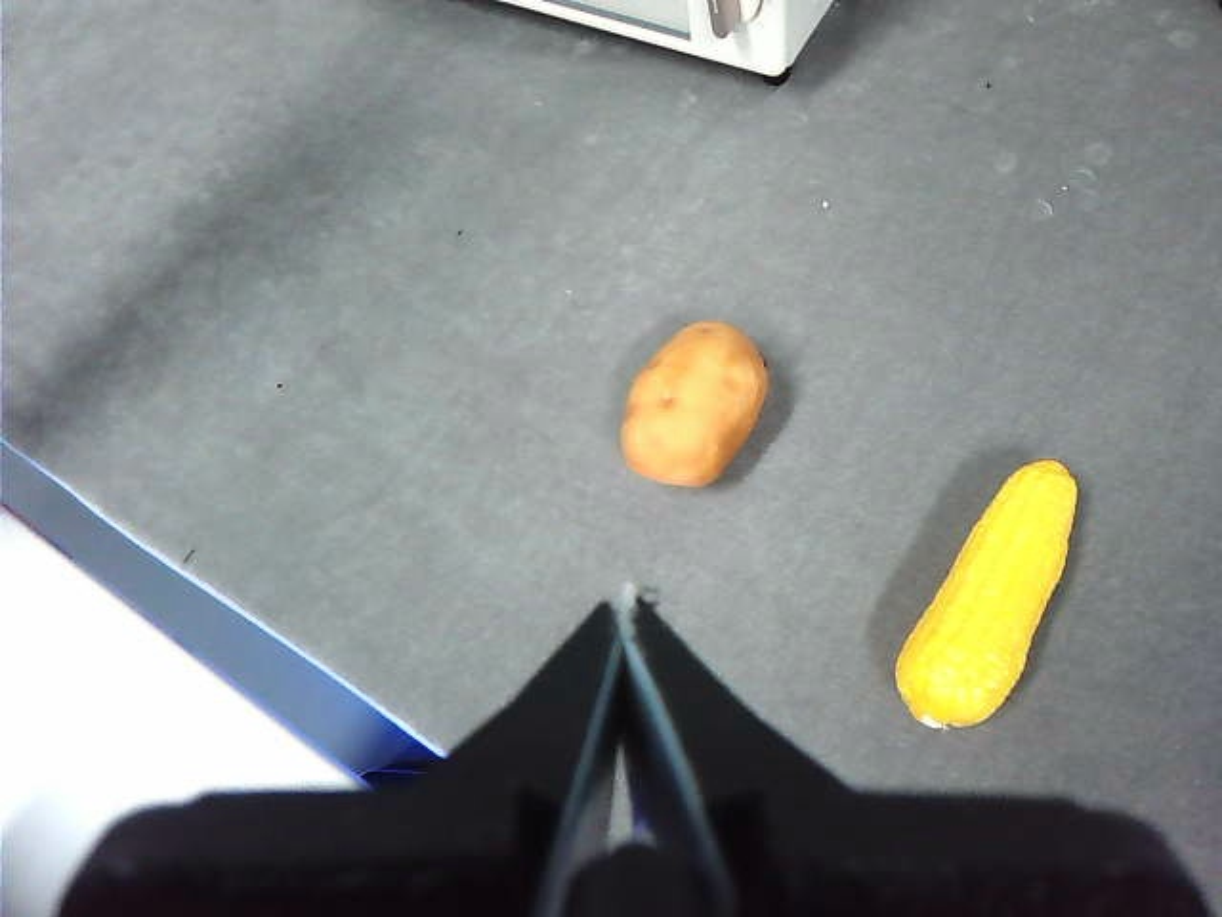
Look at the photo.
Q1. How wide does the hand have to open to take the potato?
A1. 63 mm

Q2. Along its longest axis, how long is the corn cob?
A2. 133 mm

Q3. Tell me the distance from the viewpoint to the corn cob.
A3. 362 mm

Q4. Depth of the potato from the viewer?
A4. 408 mm

